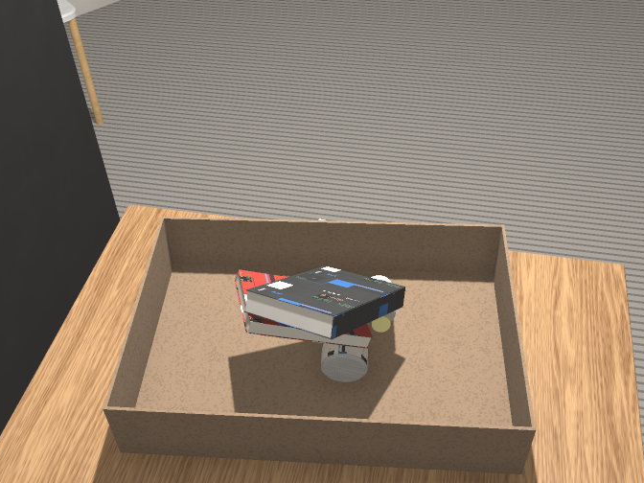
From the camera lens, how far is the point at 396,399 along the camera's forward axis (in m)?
1.214

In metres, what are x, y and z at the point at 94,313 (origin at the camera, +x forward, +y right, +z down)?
(1.355, -0.408, 0.130)

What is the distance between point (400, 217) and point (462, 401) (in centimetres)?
128.3

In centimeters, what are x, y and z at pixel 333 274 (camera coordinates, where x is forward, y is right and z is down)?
(123.0, 1.8, 5.3)

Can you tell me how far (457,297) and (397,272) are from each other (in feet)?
0.391

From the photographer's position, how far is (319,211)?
97.52 inches

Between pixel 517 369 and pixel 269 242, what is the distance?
48.8cm

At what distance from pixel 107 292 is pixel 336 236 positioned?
0.434 meters

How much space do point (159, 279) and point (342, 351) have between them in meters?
0.364

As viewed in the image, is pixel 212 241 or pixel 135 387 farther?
pixel 212 241

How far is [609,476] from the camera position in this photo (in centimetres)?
111.8

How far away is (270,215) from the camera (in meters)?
2.470

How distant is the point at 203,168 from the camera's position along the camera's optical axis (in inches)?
104.25

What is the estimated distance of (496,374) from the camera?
124.4cm

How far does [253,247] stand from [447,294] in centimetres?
35.8

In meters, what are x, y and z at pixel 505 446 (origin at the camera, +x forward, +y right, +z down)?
(1.071, 0.255, 0.284)

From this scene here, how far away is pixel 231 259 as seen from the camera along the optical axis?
141.6 centimetres

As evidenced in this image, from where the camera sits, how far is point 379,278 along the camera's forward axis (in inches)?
51.03

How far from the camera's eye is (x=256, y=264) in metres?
1.423
